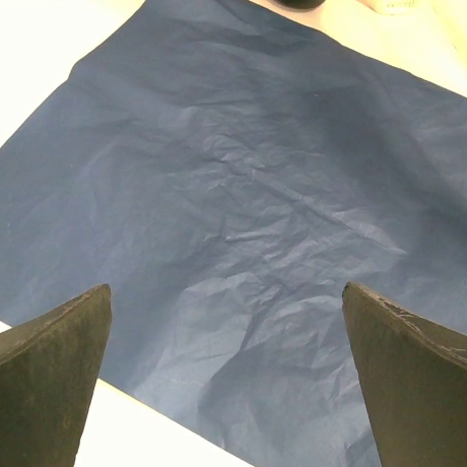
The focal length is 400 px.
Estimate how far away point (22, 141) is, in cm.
43.0
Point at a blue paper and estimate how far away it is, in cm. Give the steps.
Position in the image: (239, 203)
Edge pixels: (49, 97), (441, 323)
Span in the image = sqrt((441 - 49)^2 + (323 - 97)^2) = 452 px
Physical span ≈ 50.3 cm
Distance = focal length * physical span / span in the image = 400 * 50.3 / 452 = 44.5 cm
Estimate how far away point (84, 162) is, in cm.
43.1
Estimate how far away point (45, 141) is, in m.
0.43
